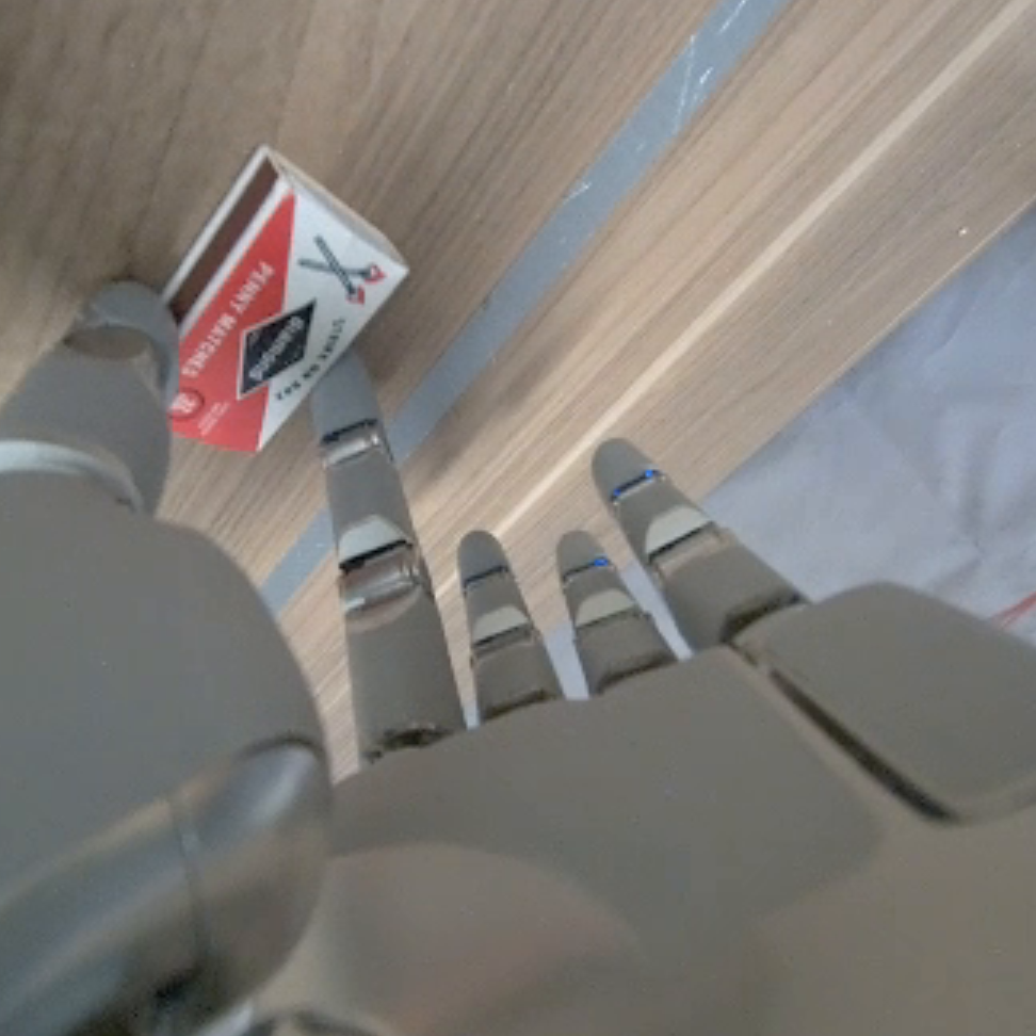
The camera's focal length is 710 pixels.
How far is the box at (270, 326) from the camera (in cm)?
13.5
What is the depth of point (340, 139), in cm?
13.3
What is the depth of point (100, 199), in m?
0.120
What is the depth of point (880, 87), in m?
0.206
